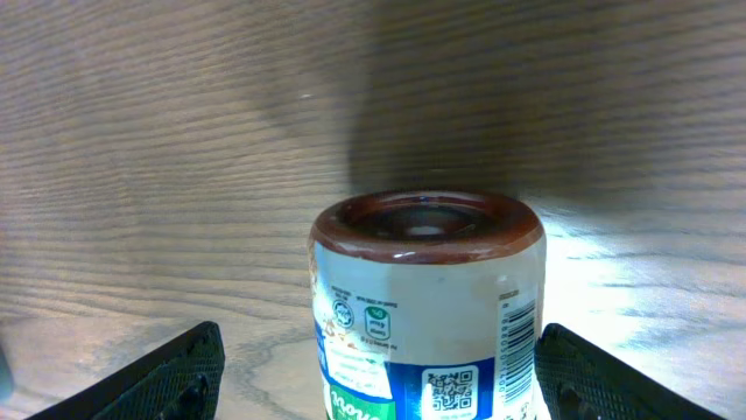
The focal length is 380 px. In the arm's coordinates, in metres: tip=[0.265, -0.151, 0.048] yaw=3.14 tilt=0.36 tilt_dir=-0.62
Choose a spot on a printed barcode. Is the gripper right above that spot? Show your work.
Printed barcode: pixel (516, 336)
Where the gripper would land: (372, 344)
Offset right in the picture ≈ 0.034 m
Offset up in the picture ≈ 0.007 m
Picture right, in the arm's axes = (cos(yaw), sin(yaw)) = (cos(3.14), sin(3.14)) = (-1.000, 0.002)
Picture up, in the arm's axes = (-sin(yaw), cos(yaw)) = (-0.002, -1.000)
Move = offset right × picture right + offset up × picture up = 0.034 × (-1.000, 0.002) + 0.007 × (-0.002, -1.000) = (-0.034, -0.007) m
Goal = tip + move = (0.265, -0.151) + (-0.034, -0.007) = (0.231, -0.158) m
Distance to move = √((-0.034)² + (-0.007)²) = 0.035 m
Lined up (within 0.02 m)? 0.035 ≥ 0.02, so no
